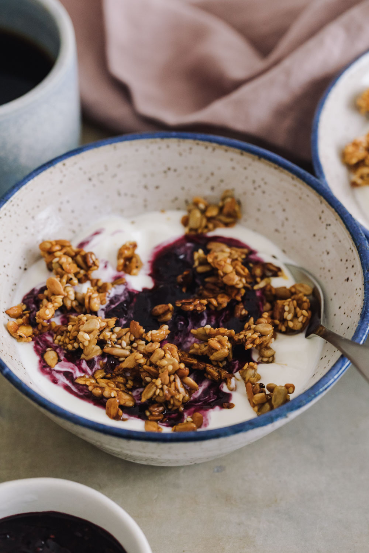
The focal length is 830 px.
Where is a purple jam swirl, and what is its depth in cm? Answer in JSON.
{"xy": [179, 326], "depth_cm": 29.5}
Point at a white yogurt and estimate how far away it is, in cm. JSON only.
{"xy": [147, 239], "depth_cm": 32.3}
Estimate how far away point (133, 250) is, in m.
0.31
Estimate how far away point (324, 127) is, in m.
0.34
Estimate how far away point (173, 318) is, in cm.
29.6
